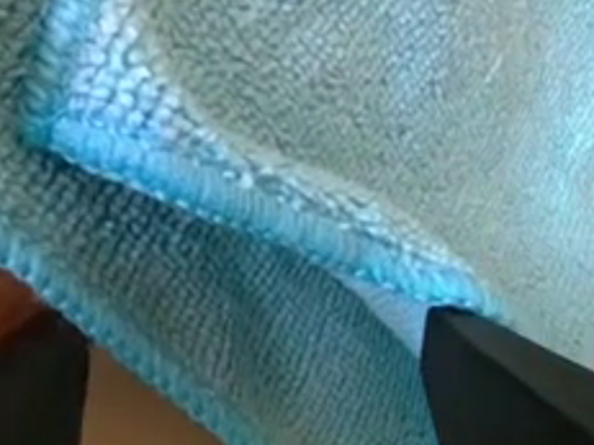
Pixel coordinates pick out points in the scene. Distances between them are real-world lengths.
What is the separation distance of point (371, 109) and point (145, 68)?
0.05m

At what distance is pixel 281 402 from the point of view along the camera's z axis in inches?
4.91

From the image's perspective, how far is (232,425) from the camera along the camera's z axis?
11.6cm

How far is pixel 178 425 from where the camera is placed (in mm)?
123

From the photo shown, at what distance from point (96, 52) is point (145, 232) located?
0.03 m

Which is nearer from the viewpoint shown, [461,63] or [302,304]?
[302,304]

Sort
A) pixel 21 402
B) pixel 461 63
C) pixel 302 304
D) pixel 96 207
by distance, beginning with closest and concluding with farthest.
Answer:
1. pixel 21 402
2. pixel 96 207
3. pixel 302 304
4. pixel 461 63

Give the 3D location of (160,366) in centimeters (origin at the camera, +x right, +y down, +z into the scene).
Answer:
(-1.8, 1.8, 10.6)

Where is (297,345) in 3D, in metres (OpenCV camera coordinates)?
(0.000, 0.018, 0.126)

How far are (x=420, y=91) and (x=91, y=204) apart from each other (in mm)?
68

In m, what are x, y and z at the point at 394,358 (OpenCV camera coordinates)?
(0.015, 0.022, 0.140)

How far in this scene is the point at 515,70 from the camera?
16.8cm

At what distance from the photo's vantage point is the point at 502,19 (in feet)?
0.54

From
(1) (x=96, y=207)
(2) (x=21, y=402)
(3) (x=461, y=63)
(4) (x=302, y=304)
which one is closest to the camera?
(2) (x=21, y=402)

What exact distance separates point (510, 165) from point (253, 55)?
0.07m

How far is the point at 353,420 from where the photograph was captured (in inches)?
5.31

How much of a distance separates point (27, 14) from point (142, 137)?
19 millimetres

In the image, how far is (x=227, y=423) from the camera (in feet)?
0.38

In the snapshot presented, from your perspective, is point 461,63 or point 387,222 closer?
point 387,222

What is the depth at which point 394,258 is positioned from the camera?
4.40 inches

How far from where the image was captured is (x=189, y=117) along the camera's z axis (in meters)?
0.10
